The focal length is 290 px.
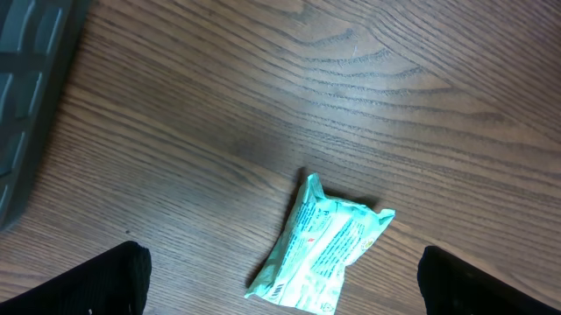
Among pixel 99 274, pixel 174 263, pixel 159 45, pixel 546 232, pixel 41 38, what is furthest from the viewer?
pixel 546 232

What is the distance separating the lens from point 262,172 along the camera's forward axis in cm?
22.9

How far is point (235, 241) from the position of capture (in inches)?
9.60

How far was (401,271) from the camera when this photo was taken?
0.870 feet

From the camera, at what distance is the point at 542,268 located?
27.6 centimetres

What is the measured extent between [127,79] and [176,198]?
9.6 cm

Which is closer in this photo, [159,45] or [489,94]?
[159,45]

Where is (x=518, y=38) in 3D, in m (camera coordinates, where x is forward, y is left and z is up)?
(0.216, -0.181, 0.092)

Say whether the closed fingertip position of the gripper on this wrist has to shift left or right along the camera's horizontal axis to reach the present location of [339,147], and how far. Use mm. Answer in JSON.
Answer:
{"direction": "right", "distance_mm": 47}

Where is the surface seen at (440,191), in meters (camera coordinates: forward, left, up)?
(0.246, -0.138, -0.029)

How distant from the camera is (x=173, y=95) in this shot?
0.208 metres

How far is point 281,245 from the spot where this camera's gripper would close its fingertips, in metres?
0.143

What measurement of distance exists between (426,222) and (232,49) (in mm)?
219

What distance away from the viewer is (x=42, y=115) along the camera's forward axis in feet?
0.583

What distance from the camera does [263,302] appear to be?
26.2cm

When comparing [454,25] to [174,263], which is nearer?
[454,25]

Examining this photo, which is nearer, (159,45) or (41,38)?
(41,38)

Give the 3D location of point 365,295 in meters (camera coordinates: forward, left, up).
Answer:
(0.269, -0.079, -0.130)

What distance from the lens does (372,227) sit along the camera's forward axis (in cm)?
21.5

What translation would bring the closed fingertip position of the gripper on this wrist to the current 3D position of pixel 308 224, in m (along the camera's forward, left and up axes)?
(0.115, -0.020, -0.015)

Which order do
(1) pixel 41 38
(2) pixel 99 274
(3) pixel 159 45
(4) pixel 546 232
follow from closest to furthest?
(2) pixel 99 274 < (1) pixel 41 38 < (3) pixel 159 45 < (4) pixel 546 232

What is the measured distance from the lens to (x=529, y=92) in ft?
0.748

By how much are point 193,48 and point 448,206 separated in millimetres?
247

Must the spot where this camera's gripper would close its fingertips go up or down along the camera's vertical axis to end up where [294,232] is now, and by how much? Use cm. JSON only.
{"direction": "down", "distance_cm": 2.2}

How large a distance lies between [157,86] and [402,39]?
0.183m

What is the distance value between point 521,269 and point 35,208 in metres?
0.437

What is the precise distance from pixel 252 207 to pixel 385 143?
12.0 cm
